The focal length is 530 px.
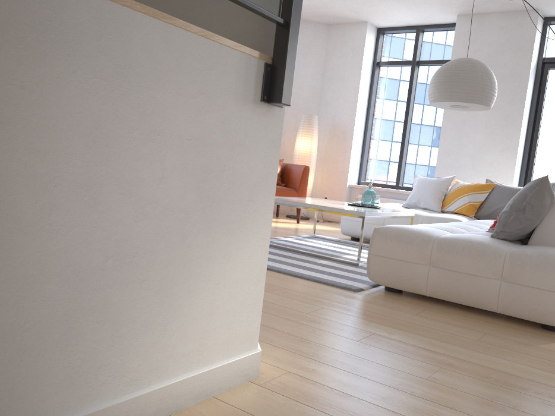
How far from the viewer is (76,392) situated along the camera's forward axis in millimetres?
1209

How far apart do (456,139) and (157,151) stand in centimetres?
638

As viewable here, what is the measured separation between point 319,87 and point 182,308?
23.5 feet

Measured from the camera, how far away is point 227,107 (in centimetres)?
150

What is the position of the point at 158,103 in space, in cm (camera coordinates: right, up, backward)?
(-29, 26, -129)

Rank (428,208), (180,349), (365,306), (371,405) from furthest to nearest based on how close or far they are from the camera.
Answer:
(428,208) → (365,306) → (371,405) → (180,349)

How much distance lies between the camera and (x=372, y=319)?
2712 mm

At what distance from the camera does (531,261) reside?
9.47ft

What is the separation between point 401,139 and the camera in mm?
7839

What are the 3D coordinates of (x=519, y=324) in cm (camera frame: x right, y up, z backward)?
(135, -65, -296)

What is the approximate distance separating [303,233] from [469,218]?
180 cm

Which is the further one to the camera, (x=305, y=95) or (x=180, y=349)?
(x=305, y=95)

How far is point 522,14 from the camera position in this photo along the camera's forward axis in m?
6.60

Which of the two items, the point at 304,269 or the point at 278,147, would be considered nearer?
the point at 278,147

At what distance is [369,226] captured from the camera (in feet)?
18.9

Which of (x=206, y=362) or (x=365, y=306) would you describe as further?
(x=365, y=306)

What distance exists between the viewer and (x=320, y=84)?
822 centimetres

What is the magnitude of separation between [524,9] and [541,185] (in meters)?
4.39

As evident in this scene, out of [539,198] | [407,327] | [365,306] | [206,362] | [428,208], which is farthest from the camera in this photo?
[428,208]

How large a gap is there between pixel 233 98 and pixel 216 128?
11cm

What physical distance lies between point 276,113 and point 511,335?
185 cm

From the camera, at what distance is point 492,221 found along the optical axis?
5164 millimetres

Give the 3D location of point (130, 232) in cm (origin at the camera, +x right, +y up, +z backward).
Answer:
(-36, -6, -128)
